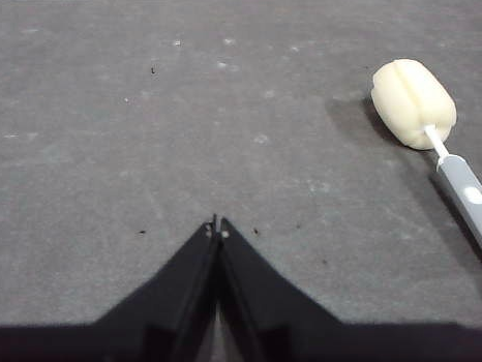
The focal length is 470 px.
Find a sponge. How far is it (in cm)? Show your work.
Position in the image: (410, 99)
Edges: (385, 123), (440, 84)
Size in pixels = sqrt((440 - 385)^2 + (123 - 84)^2) = 67 px
True size: about 5.2 cm
Distance from the camera = focal length * true size / size in pixels = 470 * 5.2 / 67 = 36.5 cm
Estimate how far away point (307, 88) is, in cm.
47.0
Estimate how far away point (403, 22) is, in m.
0.640
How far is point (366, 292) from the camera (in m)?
0.260
